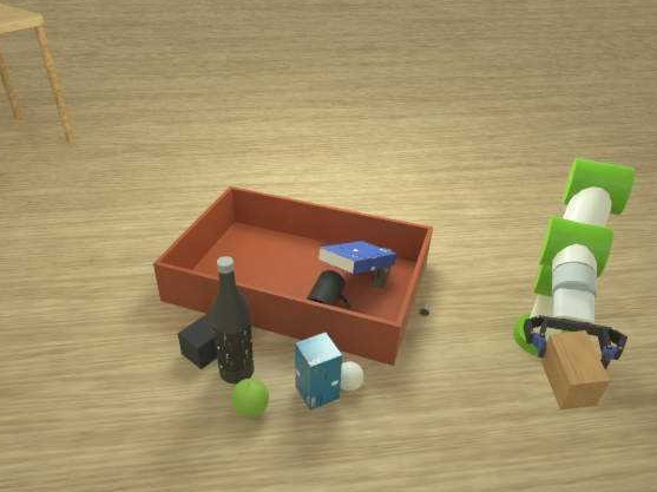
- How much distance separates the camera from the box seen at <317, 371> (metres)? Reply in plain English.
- The range from the camera to the box seen at <317, 371> is 1.01 metres.
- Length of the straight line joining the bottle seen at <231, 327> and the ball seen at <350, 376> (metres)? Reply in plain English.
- The Euclidean distance from the bottle seen at <231, 327> to the ball seen at <350, 376> measures 0.26 metres.
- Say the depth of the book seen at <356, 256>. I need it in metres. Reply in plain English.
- The book seen at <356, 256> has a depth from the camera of 1.28 metres.
